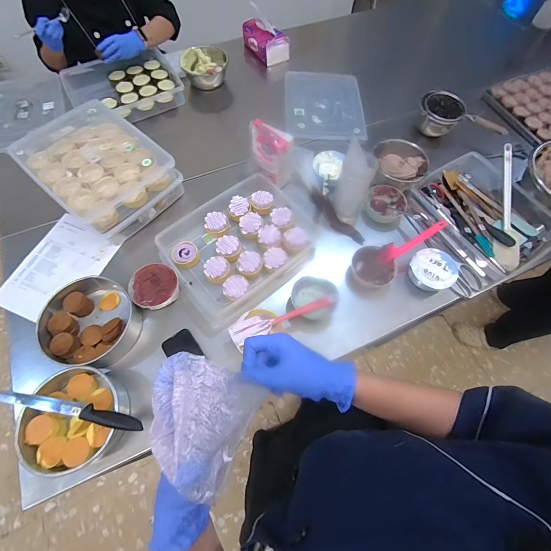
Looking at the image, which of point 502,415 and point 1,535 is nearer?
point 502,415

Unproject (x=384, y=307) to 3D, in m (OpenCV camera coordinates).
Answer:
(0.279, 0.082, 0.733)

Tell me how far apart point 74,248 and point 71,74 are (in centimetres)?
90.8

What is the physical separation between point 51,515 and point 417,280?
62.96 inches

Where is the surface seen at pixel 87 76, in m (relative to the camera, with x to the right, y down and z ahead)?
(-0.805, -0.853, 1.227)

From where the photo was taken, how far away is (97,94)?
3.429ft

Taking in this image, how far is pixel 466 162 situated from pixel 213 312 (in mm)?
892

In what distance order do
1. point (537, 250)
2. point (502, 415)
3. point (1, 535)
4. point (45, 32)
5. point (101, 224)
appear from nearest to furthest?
1. point (502, 415)
2. point (101, 224)
3. point (537, 250)
4. point (45, 32)
5. point (1, 535)

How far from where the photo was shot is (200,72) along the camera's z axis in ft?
3.40

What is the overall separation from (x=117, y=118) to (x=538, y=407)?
41.93 inches

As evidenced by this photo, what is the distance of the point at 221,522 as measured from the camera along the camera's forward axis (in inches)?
44.02

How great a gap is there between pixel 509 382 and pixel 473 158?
3.630ft

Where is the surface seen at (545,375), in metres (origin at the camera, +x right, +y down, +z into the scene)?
(1.281, 0.474, 1.360)

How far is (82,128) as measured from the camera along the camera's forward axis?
81.2 cm

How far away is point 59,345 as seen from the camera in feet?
2.11

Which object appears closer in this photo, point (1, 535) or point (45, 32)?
point (45, 32)

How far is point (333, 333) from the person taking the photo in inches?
29.12

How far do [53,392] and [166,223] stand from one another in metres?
0.51

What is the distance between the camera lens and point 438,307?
75.5cm

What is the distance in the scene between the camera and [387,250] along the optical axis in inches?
29.37

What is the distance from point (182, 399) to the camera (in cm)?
22.8

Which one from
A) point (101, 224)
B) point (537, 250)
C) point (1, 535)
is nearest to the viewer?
point (101, 224)
